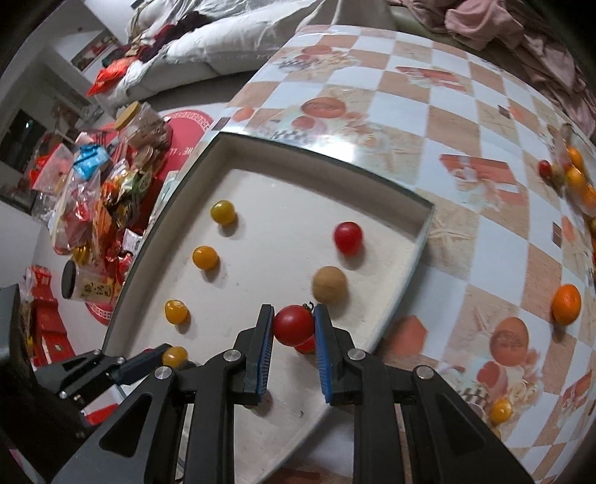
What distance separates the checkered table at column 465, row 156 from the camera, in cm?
Somewhere near 16.2 centimetres.
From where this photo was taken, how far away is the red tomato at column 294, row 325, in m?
It's 0.108 metres away.
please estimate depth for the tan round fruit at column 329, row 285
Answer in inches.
5.8 inches.
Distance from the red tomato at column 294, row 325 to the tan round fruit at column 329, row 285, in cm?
About 4.7 centimetres.
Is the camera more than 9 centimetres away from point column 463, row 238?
yes
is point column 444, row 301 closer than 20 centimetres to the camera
yes
